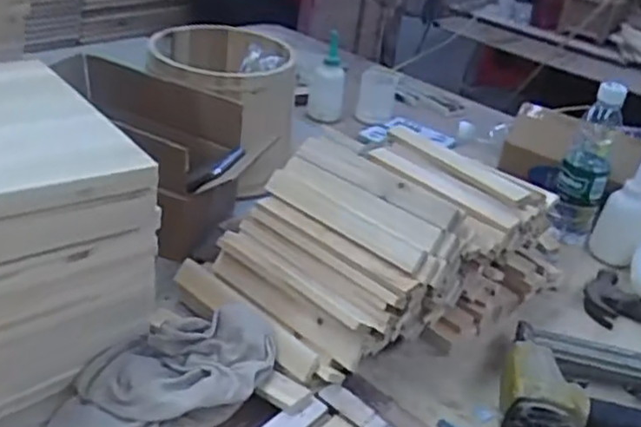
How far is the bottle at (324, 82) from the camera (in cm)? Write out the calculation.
Edges: (332, 30), (325, 123)
True size: about 16.4 cm
Size in the image = sqrt((332 - 325)^2 + (123 - 30)^2) = 93 px
Focal length: about 690 px
Distance = focal length * true size / size in the image = 690 * 16.4 / 93 = 121.7 cm
